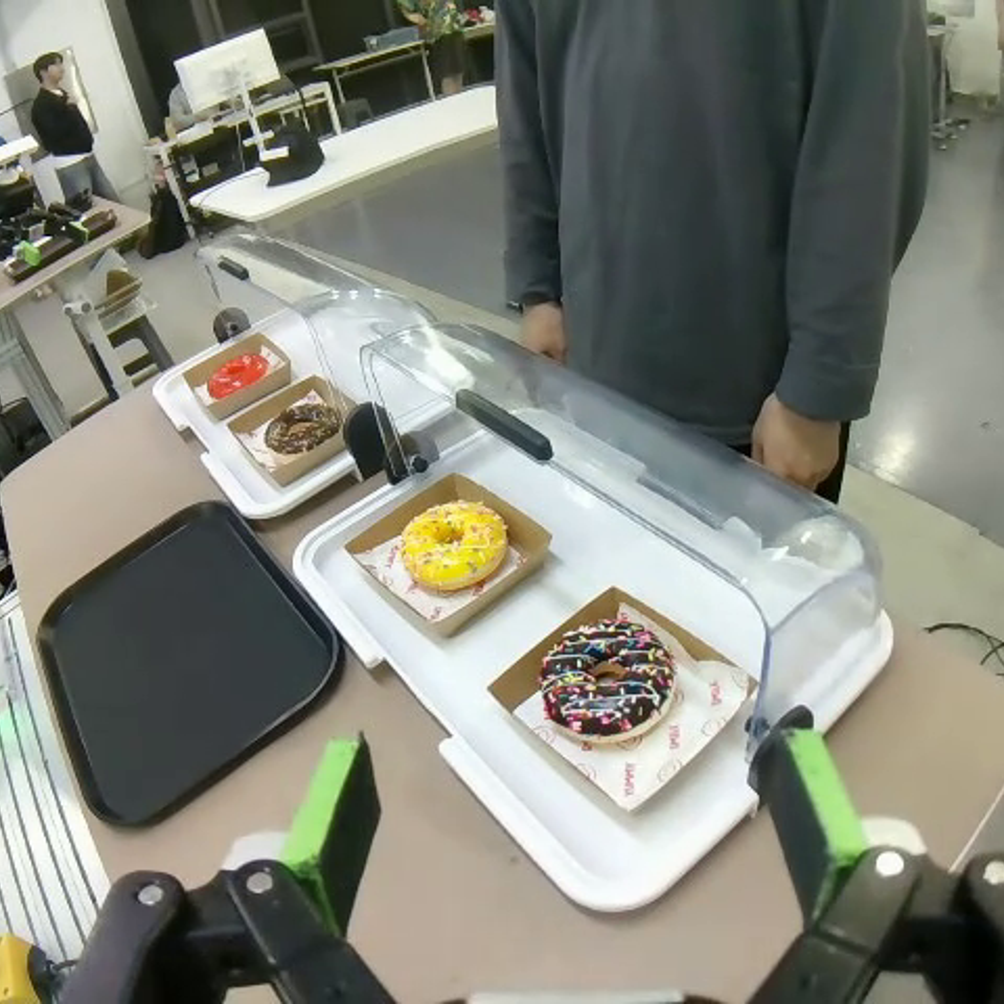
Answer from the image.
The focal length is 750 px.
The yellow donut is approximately 9 cm in width.
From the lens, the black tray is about 63 cm away.
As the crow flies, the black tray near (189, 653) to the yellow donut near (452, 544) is 27 cm.
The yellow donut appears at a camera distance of 63 cm.
